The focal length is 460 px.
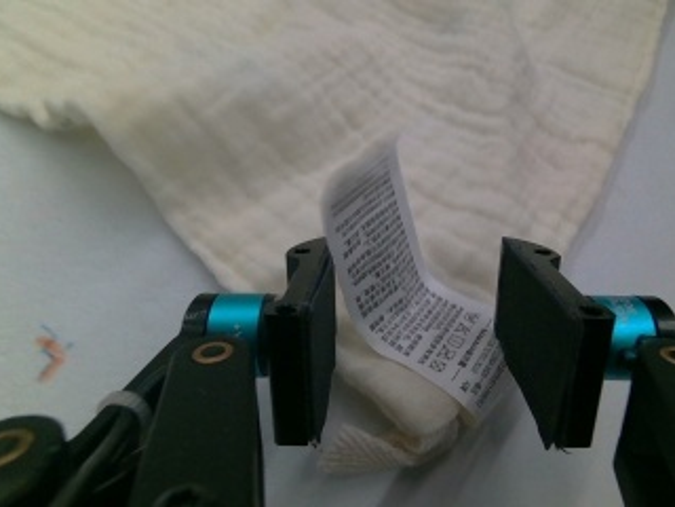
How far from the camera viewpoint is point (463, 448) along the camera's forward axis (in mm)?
104

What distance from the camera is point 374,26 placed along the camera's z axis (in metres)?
0.180

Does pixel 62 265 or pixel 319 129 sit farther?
pixel 319 129

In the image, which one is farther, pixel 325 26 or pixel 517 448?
pixel 325 26

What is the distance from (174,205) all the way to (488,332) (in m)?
0.091

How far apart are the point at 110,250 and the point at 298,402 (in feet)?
0.264

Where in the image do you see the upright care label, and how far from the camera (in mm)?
[406,286], 102 mm

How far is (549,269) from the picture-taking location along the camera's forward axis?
8.2cm

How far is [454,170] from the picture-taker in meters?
0.145

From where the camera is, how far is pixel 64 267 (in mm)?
123

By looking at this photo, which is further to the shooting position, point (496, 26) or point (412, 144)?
point (496, 26)

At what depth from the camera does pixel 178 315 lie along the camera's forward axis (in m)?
0.118

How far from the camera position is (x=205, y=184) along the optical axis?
0.136 m

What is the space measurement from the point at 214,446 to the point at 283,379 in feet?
0.070

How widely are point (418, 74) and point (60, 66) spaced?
0.123 metres

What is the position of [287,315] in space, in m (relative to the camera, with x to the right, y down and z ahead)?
(-0.007, 0.009, 0.070)

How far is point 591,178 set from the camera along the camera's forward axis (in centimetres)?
14.6

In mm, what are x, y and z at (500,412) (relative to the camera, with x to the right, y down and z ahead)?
(36, 35, 99)
